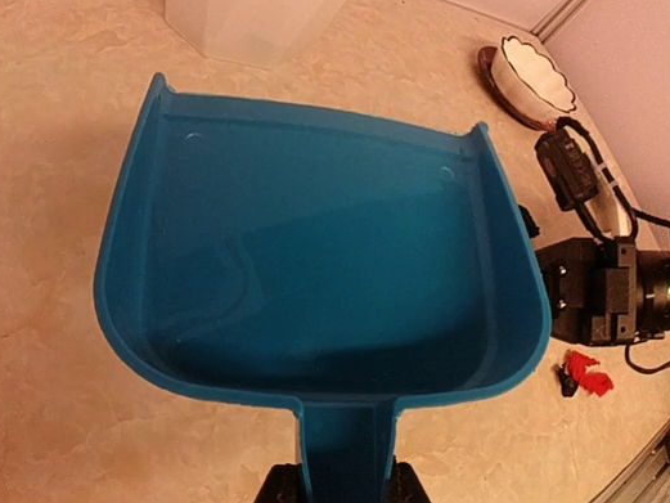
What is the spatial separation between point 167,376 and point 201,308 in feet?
0.107

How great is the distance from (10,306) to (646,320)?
1.301 feet

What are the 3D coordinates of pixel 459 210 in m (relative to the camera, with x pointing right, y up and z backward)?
(0.042, 0.014, -0.148)

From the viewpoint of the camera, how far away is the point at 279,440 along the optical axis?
26.2 centimetres

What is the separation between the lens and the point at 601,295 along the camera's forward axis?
0.766 ft

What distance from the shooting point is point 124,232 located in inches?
4.21

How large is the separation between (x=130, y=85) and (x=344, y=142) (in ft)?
0.865

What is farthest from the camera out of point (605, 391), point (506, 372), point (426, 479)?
point (605, 391)

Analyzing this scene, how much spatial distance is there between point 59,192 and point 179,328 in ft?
0.726

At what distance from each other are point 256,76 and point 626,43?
2.394 ft

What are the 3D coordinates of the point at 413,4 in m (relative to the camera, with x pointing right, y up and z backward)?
(0.116, 0.366, -0.600)

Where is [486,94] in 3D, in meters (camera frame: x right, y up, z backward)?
(0.202, 0.209, -0.560)

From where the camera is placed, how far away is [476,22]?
0.672 metres

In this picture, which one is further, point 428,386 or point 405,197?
point 405,197

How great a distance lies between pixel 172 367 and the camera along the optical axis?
0.348 ft

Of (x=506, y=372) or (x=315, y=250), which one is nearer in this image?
(x=506, y=372)

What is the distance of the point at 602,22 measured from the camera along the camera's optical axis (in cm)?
71.5

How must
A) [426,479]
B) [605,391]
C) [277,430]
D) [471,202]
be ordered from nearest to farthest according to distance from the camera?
[471,202], [277,430], [426,479], [605,391]

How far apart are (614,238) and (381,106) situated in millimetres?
278

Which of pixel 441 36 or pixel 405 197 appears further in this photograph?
pixel 441 36

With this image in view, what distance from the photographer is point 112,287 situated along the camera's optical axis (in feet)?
0.315

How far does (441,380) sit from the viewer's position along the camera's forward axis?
0.118 m

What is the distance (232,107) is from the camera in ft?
0.487
